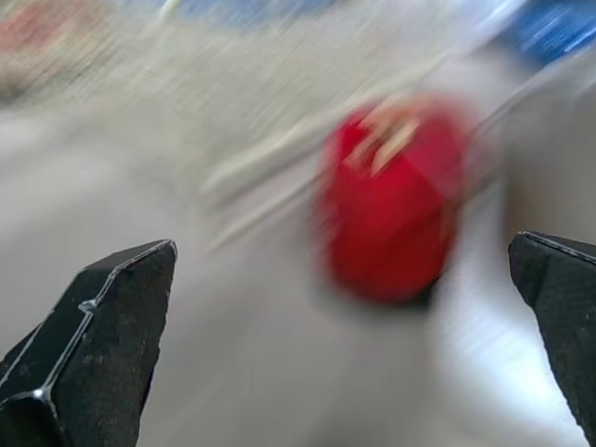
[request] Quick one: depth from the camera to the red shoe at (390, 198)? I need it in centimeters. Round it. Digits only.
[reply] 17
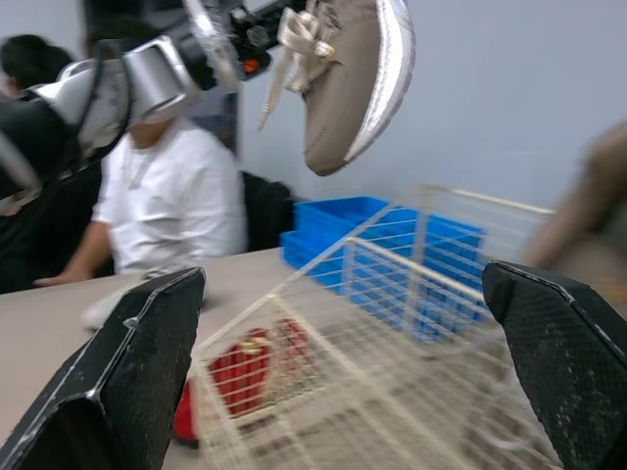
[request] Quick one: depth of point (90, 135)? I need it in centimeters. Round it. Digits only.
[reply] 27
